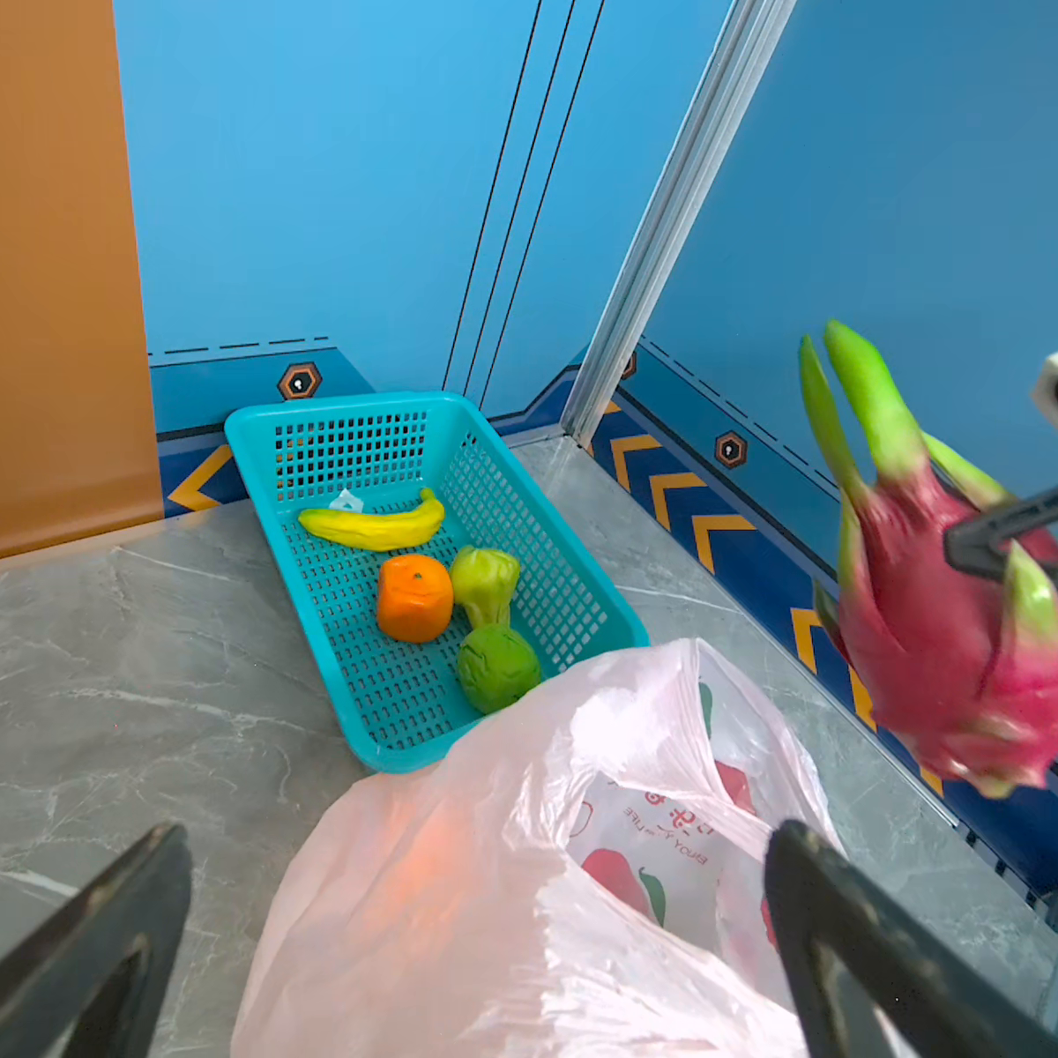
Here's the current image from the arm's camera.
10 cm: is the orange at pixel <415, 585> wider than that? Reply YES or NO.
Answer: NO
Compute the depth of the magenta dragon fruit at pixel <968, 655> in camera coordinates.
Answer: 23 cm
Who's closer to the camera, the plastic bag at pixel <444, 938> or the banana at pixel <356, 531>?
Answer: the plastic bag
